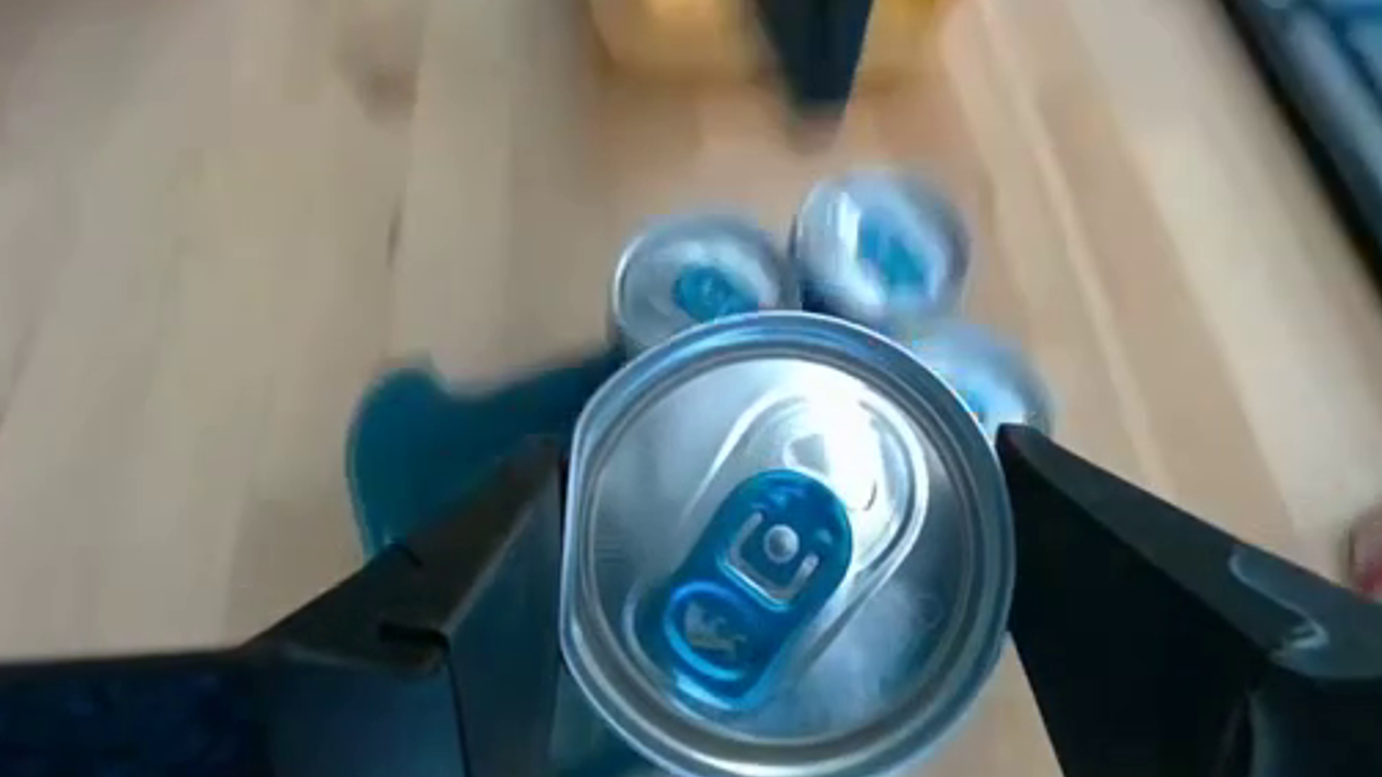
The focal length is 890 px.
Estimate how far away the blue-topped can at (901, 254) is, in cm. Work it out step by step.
Real size: about 5.1 cm
Edges: (795, 221), (965, 275)
Size in pixels = sqrt((965 - 795)^2 + (275 - 221)^2) = 178 px
Depth = focal length * real size / size in pixels = 890 * 5.1 / 178 = 25.5 cm
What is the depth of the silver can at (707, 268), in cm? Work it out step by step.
Real size: about 4.8 cm
Edges: (611, 296), (775, 250)
Size in pixels = sqrt((775 - 611)^2 + (296 - 250)^2) = 170 px
Depth = focal length * real size / size in pixels = 890 * 4.8 / 170 = 25.1 cm
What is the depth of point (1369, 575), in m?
0.348
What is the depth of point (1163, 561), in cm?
7.3
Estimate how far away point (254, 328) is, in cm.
37.2
